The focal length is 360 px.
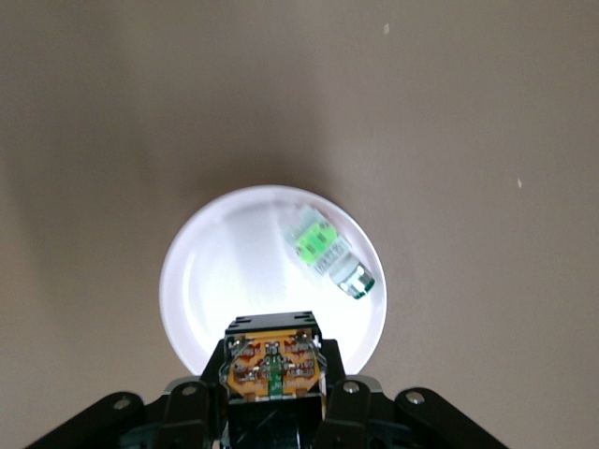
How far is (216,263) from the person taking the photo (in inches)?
12.05

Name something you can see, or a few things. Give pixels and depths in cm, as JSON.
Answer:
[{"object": "plate", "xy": [220, 271], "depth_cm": 30.7}, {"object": "orange switch", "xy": [272, 359], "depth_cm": 13.0}]

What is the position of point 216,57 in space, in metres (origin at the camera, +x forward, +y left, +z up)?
(0.295, 0.070, 0.138)

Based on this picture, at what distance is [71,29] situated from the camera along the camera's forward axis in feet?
0.972

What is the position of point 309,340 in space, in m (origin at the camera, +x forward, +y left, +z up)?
(0.134, -0.003, -0.043)

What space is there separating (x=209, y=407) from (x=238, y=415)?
0.050 ft

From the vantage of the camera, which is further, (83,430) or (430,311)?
(430,311)

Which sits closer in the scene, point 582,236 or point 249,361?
point 249,361

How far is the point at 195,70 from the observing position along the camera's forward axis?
11.68 inches

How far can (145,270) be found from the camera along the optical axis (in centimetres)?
31.2

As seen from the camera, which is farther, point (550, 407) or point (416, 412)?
point (550, 407)

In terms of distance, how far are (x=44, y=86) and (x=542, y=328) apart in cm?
47.0

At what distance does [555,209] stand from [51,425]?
481 mm

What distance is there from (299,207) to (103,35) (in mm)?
215

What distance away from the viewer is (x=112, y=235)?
31.0 centimetres

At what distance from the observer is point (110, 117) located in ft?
0.989

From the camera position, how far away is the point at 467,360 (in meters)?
0.312

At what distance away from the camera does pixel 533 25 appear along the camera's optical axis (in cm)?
28.7
